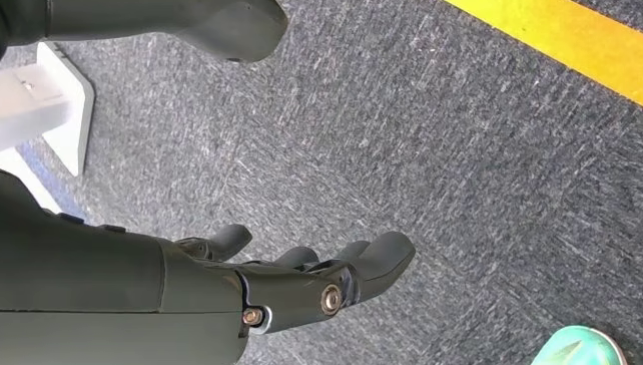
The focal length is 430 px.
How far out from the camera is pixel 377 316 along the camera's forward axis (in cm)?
78.3

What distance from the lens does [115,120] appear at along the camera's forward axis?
1032 mm

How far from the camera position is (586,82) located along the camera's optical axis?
0.51 m

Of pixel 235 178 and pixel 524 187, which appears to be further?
pixel 235 178

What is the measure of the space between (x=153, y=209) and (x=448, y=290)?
2.378 feet

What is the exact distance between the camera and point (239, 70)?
2.561ft

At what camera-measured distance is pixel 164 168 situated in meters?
0.98

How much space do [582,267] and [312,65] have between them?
475 mm

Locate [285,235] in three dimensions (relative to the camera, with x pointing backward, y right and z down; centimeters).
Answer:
(-83.8, -7.1, 10.2)

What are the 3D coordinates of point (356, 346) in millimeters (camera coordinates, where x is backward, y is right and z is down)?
(-834, 65, 315)

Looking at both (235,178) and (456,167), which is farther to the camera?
(235,178)

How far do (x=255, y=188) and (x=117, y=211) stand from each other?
0.54 meters

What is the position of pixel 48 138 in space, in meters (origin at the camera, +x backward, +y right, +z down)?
(-1.163, -0.773, -0.124)

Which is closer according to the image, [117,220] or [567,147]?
[567,147]

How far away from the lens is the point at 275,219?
83.9cm

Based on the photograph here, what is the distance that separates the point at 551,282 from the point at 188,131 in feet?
2.31

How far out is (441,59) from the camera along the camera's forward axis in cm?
59.2

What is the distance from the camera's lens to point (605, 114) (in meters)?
0.51

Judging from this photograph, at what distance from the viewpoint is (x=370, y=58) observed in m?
0.65

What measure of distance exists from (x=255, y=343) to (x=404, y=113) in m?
0.66

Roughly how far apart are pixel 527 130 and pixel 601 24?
13.7cm
